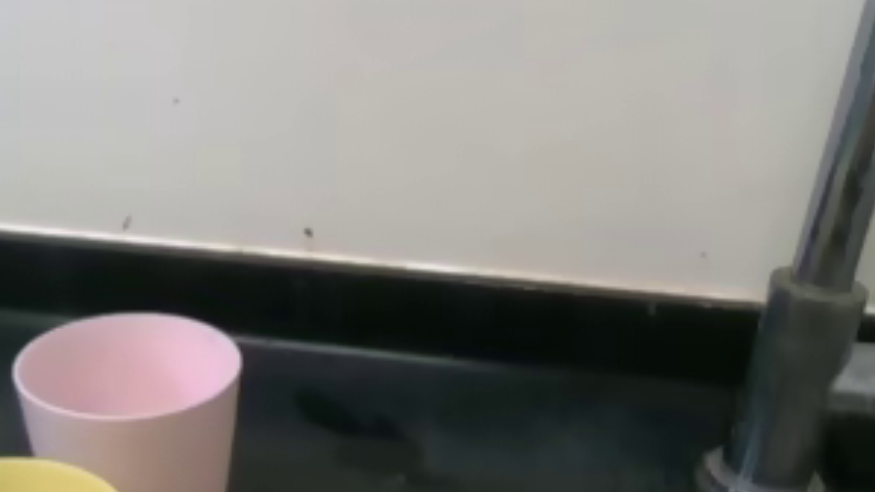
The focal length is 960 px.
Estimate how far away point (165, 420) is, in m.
0.305
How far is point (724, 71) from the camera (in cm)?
45.2
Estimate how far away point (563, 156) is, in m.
0.479
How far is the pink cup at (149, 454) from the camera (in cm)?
32.5
